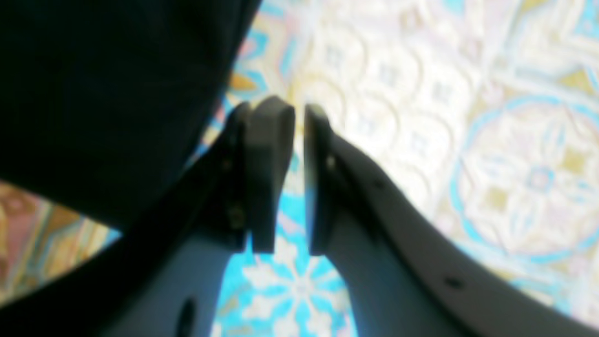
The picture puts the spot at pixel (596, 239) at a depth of 19.4 centimetres.
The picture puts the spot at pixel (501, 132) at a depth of 18.4 centimetres.
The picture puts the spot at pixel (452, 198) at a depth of 18.7 centimetres.
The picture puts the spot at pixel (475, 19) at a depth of 17.7 centimetres.
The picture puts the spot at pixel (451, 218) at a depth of 18.8 centimetres.
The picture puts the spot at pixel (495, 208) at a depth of 18.9 centimetres.
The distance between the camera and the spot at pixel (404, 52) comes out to 17.7 centimetres.
